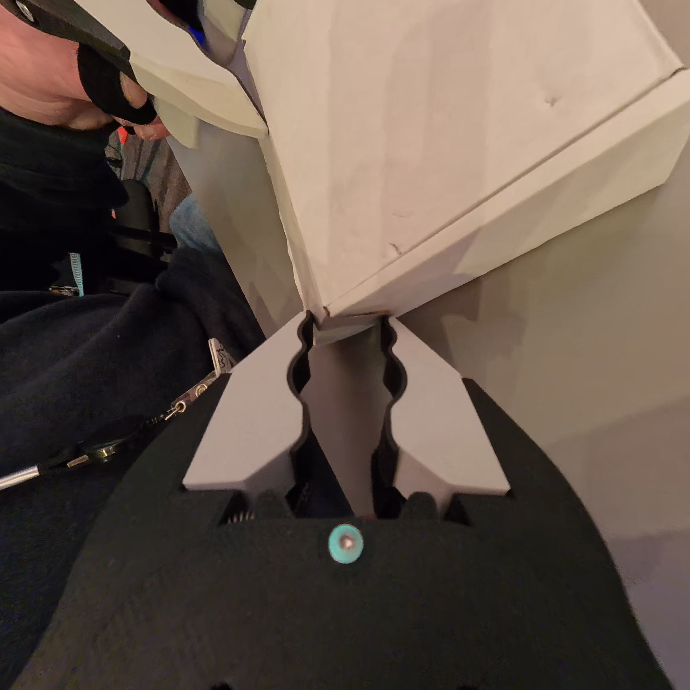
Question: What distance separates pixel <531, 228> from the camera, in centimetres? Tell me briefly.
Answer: Looking through the camera, pixel <531, 228> is about 9.3 cm away.

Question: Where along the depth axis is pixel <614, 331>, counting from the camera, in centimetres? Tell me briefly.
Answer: Along the camera's viewing axis, pixel <614, 331> is 10.1 cm out.

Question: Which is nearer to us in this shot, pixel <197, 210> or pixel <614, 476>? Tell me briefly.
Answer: Between pixel <197, 210> and pixel <614, 476>, the one that comes first in depth is pixel <614, 476>.

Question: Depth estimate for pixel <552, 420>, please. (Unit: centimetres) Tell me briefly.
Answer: Seen from the camera, pixel <552, 420> lies at a depth of 11.5 cm.

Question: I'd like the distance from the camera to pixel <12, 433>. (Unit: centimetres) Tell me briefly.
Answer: Pixel <12, 433> sits 15.8 cm from the camera.

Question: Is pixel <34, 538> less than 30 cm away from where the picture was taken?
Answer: Yes.

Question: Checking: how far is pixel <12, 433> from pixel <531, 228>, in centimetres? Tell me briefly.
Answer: Straight-line distance, pixel <12, 433> to pixel <531, 228>: 26.4 cm.

